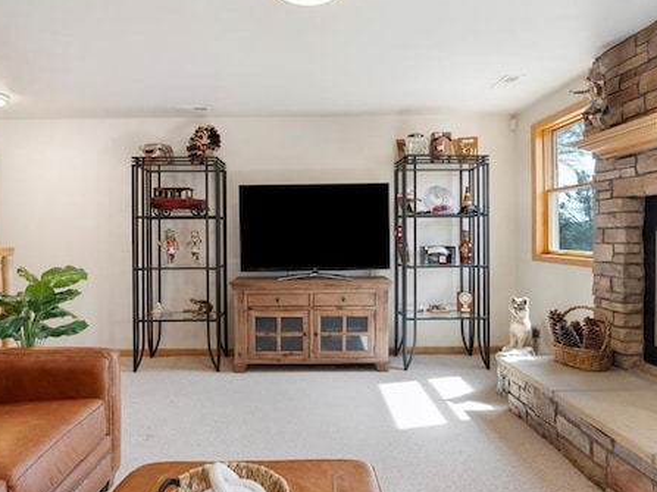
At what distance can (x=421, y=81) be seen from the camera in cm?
327

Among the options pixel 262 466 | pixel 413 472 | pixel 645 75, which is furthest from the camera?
pixel 645 75

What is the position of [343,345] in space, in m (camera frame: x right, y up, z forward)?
(0.12, -0.85, 3.69)

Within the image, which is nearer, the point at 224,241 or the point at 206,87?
the point at 206,87

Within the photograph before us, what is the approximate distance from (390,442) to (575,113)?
2771 millimetres

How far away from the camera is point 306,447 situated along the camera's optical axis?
233cm

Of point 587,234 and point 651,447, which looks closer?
point 651,447

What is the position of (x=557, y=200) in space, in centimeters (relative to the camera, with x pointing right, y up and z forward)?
(193, 39, 375)

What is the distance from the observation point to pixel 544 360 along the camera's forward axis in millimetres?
2890

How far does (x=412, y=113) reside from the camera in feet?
13.5

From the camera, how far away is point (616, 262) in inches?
107

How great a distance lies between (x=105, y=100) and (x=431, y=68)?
103 inches

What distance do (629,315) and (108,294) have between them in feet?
13.7

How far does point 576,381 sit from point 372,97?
8.23 ft

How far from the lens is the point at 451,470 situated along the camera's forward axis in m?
2.12

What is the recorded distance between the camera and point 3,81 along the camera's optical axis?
3.05 meters

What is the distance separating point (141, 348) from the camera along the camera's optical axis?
4.00m

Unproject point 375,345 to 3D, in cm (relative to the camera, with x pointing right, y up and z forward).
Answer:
(39, -85, 368)

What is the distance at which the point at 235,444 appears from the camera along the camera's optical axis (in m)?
2.36

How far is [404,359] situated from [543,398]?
137 centimetres

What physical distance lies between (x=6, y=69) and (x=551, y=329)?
4056mm

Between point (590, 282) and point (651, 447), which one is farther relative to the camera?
point (590, 282)

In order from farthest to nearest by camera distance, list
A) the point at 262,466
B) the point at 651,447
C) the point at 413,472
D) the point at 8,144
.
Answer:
the point at 8,144 > the point at 413,472 > the point at 651,447 > the point at 262,466
